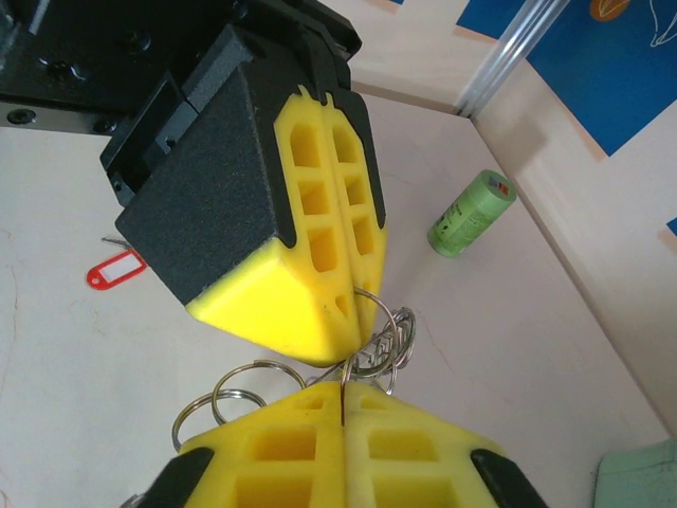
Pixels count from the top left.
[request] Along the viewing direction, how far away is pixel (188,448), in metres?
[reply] about 0.064 m
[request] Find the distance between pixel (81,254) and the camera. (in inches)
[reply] about 13.3 in
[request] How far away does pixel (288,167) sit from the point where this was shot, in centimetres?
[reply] about 8.6 cm
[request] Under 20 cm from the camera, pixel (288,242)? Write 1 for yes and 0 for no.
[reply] 1
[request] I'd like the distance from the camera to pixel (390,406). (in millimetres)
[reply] about 78 mm
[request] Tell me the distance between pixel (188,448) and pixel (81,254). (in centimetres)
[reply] about 33.1 cm
